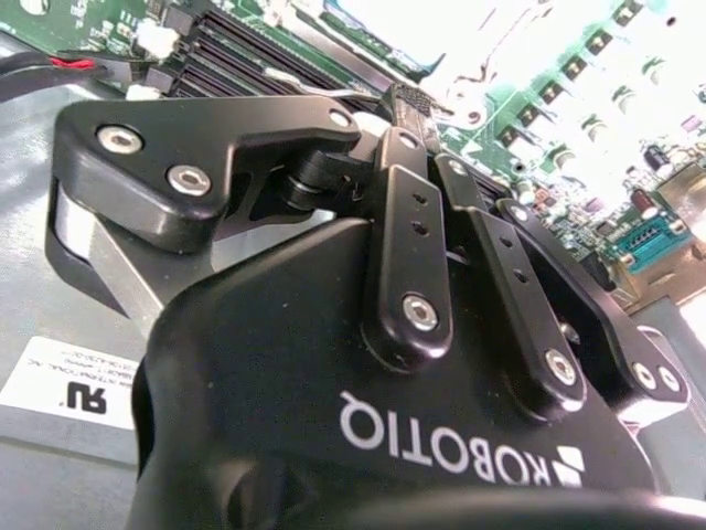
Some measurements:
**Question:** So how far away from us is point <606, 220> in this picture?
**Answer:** 0.200 metres.

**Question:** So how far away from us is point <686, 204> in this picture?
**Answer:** 0.174 metres.

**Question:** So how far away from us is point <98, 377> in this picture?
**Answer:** 0.098 metres.

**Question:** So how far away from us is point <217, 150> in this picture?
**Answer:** 0.077 metres.

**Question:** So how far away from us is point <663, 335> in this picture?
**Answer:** 0.188 metres.

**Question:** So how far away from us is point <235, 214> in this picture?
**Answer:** 0.095 metres.

